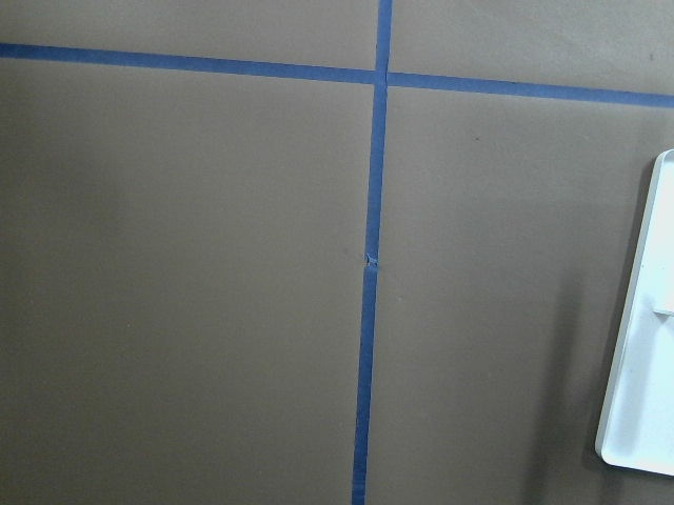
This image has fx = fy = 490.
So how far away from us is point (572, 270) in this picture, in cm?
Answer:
about 36.7cm
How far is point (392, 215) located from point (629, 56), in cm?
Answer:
about 21.7cm
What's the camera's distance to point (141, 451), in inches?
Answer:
about 13.7in
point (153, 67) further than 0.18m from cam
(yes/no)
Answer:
yes
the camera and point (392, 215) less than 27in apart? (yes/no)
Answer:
yes
